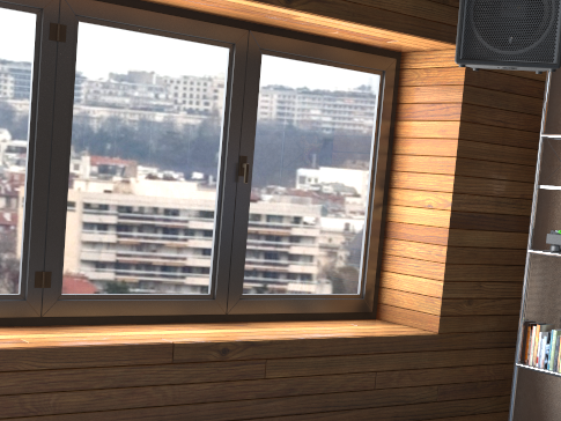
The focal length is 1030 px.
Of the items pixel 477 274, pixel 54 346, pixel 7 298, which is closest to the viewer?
pixel 54 346

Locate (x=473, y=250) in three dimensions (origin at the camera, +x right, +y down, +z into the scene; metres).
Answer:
(0.99, 0.21, 5.28)

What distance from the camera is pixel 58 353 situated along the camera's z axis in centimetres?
389

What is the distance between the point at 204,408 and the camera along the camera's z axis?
4320mm

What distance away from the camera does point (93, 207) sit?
4.46 m

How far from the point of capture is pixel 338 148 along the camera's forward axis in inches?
208

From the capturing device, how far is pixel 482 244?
5.32m

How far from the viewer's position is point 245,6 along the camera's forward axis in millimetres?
4453

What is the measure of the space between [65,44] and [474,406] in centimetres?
279

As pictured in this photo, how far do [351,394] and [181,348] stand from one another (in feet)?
3.31

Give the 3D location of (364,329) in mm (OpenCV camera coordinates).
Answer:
(422, 593, 5100)

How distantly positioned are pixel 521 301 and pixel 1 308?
9.16 ft

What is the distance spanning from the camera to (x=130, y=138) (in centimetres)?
455

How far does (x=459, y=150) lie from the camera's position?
5.15 metres

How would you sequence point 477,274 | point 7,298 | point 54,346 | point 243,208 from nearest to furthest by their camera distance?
point 54,346 → point 7,298 → point 243,208 → point 477,274

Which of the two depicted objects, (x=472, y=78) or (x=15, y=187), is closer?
(x=15, y=187)

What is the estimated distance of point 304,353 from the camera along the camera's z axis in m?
4.64

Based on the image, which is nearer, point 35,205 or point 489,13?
point 35,205

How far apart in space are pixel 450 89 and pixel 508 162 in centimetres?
52

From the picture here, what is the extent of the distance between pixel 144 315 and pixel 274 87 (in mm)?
1278

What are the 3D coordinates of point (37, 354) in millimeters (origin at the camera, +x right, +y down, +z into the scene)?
(-917, 543, 3834)

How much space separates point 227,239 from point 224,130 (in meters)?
0.52

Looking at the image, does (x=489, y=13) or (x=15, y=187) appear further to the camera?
(x=489, y=13)
